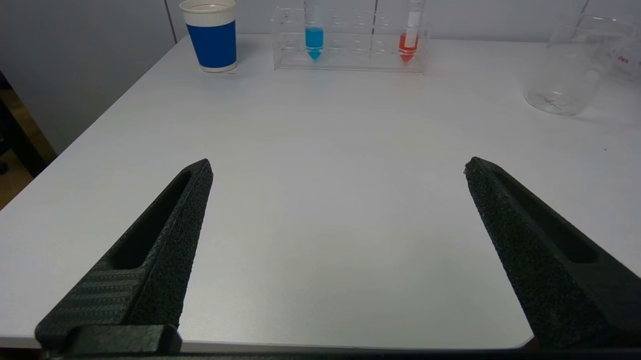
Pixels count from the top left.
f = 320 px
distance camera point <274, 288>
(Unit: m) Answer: 0.233 m
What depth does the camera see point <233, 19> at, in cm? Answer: 46.9 cm
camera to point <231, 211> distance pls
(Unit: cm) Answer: 28.7 cm
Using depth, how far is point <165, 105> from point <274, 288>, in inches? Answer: 12.4 in
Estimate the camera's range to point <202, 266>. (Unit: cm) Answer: 24.6 cm
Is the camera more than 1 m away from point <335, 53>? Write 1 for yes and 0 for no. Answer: 0
